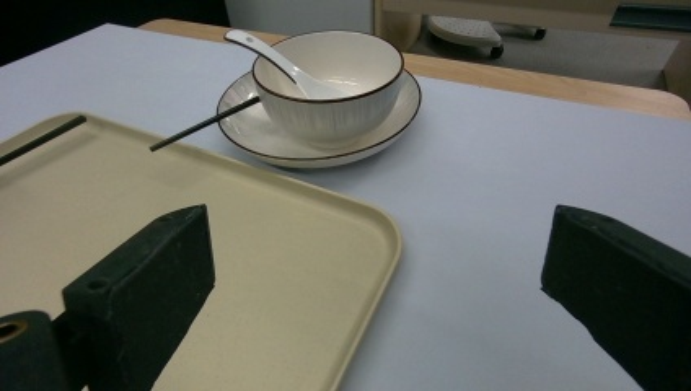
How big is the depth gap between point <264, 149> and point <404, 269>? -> 3.3 inches
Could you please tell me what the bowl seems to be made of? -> Glazed ceramic or porcelain
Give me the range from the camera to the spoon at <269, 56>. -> 11.1 inches
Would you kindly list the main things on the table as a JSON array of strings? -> ["bowl", "spoon", "saucer", "tray", "dark thin sticks"]
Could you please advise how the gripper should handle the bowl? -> Grip it gently by the rim and keep it level so that the spoon inside doesn't fall out.
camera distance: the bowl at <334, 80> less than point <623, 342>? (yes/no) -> no
